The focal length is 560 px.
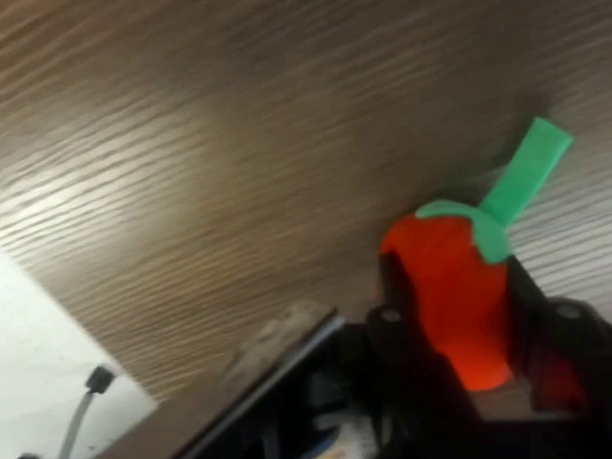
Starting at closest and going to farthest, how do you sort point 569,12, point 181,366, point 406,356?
1. point 406,356
2. point 569,12
3. point 181,366

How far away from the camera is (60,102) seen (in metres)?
0.18

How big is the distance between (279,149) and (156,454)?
0.11 m

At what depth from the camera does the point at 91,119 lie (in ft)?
0.59

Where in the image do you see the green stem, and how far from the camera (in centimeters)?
(528, 170), 15.9 centimeters

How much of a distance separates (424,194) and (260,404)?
0.318 ft

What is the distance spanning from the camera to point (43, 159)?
0.19 meters

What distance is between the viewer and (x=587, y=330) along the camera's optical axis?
0.375 ft

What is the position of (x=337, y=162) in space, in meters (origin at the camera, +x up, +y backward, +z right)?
(0.021, -0.175, 0.010)

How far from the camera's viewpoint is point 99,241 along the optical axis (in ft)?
0.68

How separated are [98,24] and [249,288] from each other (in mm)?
99

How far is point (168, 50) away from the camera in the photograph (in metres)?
0.16

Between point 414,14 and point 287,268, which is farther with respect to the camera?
point 287,268

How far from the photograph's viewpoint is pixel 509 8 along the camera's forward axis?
14.1 cm

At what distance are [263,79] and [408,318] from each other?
0.270 feet

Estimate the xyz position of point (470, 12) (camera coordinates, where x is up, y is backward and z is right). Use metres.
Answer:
(0.057, -0.144, 0.043)

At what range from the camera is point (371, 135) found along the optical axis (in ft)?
0.55

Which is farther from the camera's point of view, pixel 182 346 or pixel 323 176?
pixel 182 346

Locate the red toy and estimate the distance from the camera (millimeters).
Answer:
(457,304), 143 millimeters
